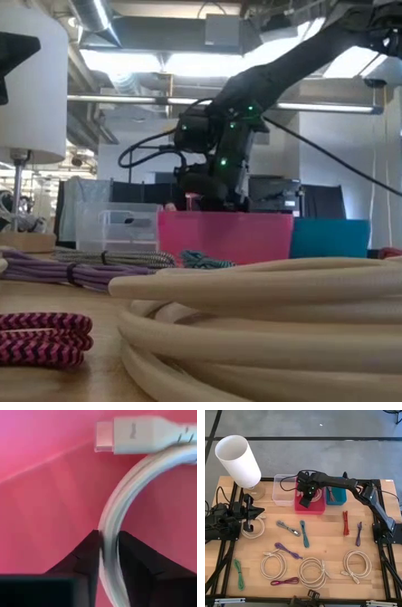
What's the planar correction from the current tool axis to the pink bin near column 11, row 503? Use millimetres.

Left 69 mm / up 13 mm.

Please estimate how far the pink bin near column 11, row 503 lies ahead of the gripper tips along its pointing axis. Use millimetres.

Approx. 25 mm.

